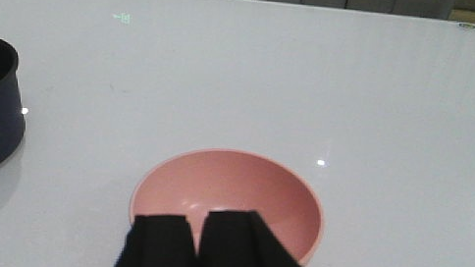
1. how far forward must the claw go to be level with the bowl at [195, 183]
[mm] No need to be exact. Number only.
252
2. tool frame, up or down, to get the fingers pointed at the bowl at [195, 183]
down
